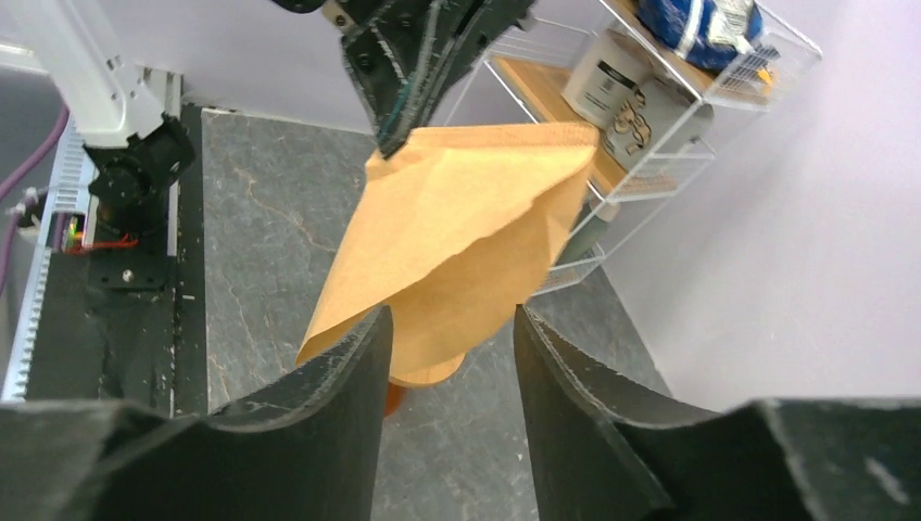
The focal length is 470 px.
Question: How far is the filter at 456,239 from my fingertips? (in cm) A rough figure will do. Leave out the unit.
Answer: 3

